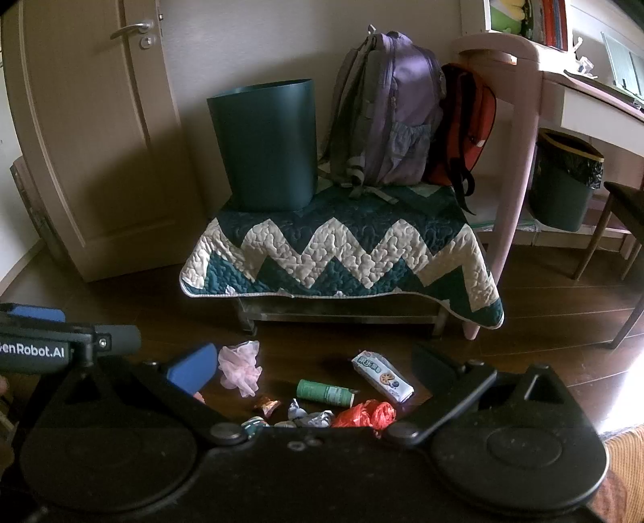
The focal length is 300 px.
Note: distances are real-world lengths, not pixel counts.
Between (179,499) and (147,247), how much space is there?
1306mm

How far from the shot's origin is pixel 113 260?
3.632 ft

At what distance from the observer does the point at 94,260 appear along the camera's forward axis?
1.078 meters

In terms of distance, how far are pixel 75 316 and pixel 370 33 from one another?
5.142 ft

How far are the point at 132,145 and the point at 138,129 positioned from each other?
0.066 meters

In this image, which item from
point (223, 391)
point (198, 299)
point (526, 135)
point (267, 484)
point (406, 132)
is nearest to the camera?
point (267, 484)

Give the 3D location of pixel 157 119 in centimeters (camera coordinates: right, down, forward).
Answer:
(-56.0, -52.6, 80.0)

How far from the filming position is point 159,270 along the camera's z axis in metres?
1.184

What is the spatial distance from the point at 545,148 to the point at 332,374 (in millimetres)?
961

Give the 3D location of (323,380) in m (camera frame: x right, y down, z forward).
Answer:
(0.003, 0.287, 0.757)

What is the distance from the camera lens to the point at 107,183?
888 mm

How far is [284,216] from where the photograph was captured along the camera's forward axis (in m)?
0.653

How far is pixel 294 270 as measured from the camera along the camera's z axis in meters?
0.664

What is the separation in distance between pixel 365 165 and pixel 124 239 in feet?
3.373

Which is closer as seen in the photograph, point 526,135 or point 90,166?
point 526,135

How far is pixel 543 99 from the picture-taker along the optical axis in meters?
0.341

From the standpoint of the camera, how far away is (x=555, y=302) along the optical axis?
2.790ft

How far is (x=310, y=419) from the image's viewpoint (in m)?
0.631

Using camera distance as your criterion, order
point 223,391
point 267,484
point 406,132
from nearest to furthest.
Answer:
point 267,484 → point 406,132 → point 223,391

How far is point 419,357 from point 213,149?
1098mm

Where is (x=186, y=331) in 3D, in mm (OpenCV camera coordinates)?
(-458, 199, 921)

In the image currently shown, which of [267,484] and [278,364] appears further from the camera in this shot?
[278,364]

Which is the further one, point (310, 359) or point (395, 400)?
point (310, 359)
